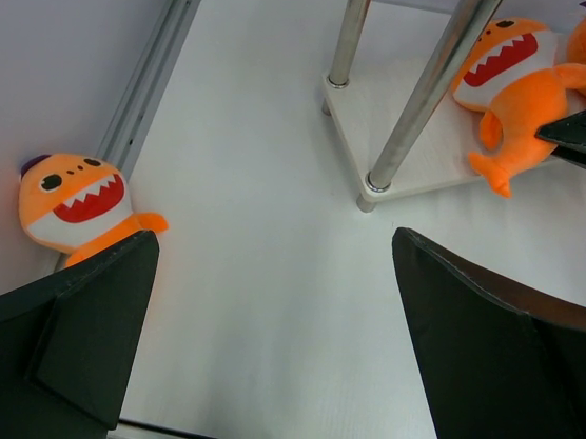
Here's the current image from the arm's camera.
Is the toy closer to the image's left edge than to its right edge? yes
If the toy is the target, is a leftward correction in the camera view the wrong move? no
